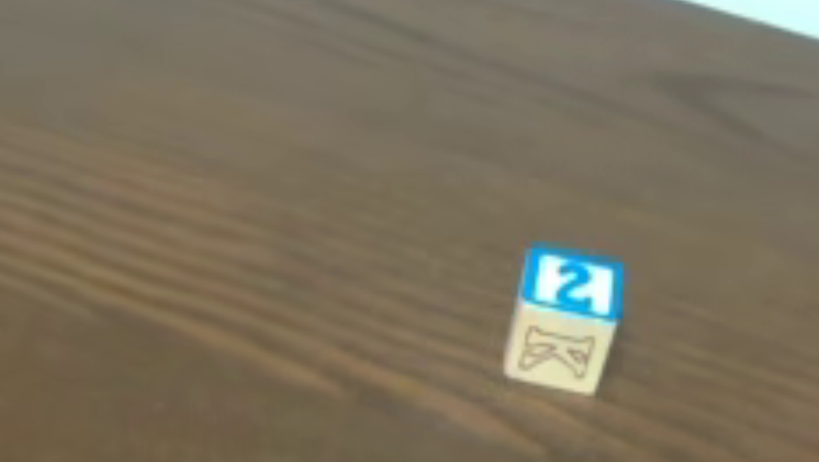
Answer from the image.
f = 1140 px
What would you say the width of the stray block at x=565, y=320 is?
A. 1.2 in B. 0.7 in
A. 1.2 in
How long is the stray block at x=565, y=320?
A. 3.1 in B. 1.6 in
B. 1.6 in
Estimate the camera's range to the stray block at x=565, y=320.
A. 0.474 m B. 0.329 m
B. 0.329 m
